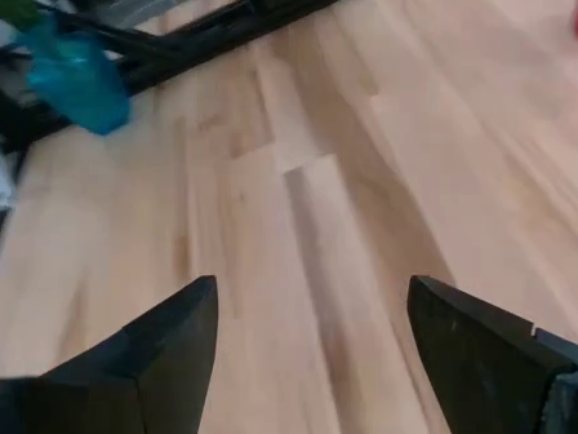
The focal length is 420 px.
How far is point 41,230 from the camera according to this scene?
42.7 cm

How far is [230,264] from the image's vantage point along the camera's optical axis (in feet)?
1.034

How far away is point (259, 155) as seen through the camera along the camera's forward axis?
1.223ft

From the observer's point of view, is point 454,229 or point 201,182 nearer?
point 454,229

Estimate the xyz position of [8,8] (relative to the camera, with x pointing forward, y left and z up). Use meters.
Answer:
(0.368, 0.251, 0.186)

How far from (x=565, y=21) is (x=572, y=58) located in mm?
47

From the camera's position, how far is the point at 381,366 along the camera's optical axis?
0.236 m

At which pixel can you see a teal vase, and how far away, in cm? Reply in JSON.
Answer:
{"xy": [74, 78], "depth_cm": 42.5}

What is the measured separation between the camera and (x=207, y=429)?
0.819 feet

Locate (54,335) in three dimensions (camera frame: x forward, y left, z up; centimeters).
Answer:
(33.6, 19.2, -9.7)

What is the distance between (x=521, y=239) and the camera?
0.249 meters

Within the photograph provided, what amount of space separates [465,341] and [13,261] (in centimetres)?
45.6

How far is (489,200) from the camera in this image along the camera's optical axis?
0.890 ft

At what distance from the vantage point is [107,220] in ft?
1.305

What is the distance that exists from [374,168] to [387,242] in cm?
6.6

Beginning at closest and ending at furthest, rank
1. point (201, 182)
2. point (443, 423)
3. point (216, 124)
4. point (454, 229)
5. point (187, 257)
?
point (443, 423)
point (454, 229)
point (187, 257)
point (201, 182)
point (216, 124)

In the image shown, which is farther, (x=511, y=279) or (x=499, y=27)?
(x=499, y=27)

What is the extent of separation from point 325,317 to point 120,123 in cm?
35.1
